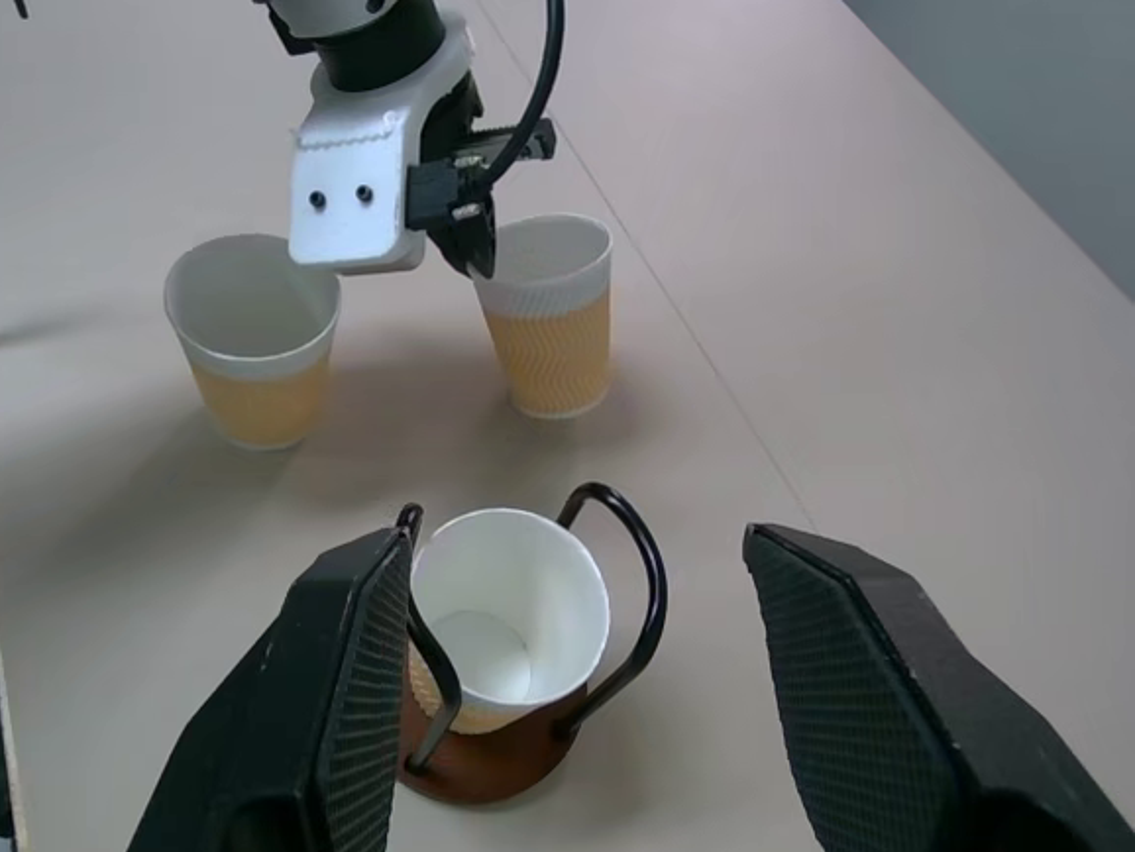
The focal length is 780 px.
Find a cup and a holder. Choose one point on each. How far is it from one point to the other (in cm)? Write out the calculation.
Cup: pixel (252, 315), depth: about 35.9 cm
Holder: pixel (491, 766), depth: about 31.6 cm
Offset in the image plane: about 22.4 cm
Depth offset = 35.9 - 31.6 = 4.3 cm
Total distance = sqrt(offset in the image plane^2 + depth offset^2) = sqrt(22.4^2 + 4.3^2) = 22.8 cm
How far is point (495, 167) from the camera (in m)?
0.260
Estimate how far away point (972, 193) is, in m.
0.613
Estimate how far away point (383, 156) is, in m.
0.256
